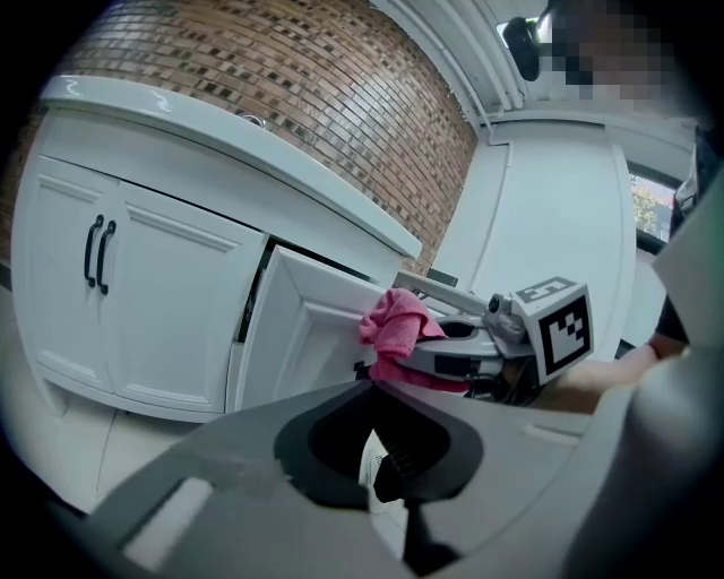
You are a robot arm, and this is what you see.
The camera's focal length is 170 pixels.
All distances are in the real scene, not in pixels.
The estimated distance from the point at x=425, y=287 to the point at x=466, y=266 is 66 centimetres.
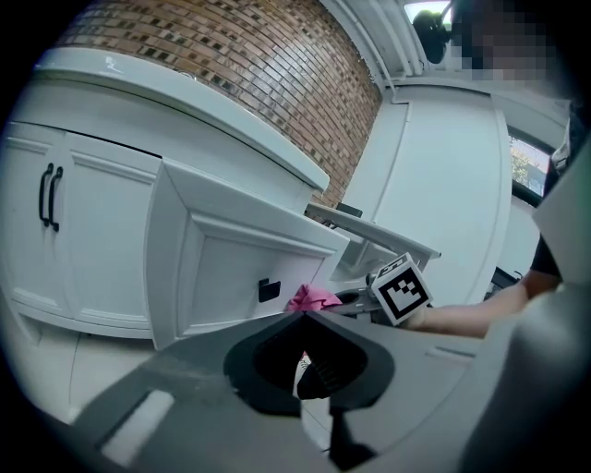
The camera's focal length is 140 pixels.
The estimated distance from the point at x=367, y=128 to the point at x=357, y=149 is 29 centimetres.
